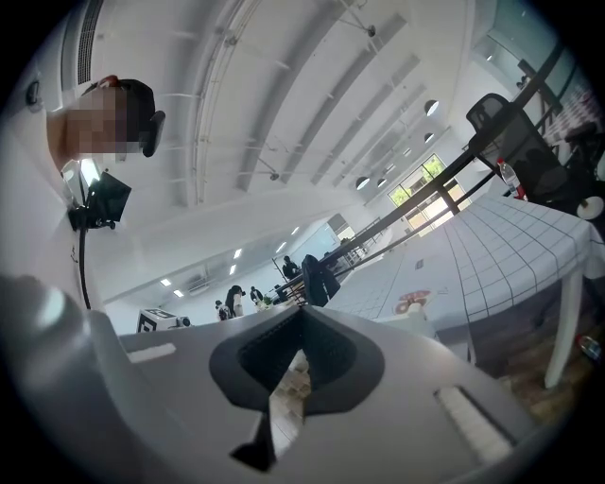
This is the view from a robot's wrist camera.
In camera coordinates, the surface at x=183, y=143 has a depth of 1.5 metres.
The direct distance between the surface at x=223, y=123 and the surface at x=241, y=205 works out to 1.9 metres.
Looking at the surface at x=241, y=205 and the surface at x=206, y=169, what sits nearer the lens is the surface at x=206, y=169.
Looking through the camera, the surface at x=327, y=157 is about 4.5 metres away.
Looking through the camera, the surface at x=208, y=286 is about 5.3 metres away.
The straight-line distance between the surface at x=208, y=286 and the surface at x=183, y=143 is 5.7 metres.
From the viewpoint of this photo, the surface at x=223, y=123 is 1.9 metres away.
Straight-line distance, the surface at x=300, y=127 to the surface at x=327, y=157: 1.8 metres.
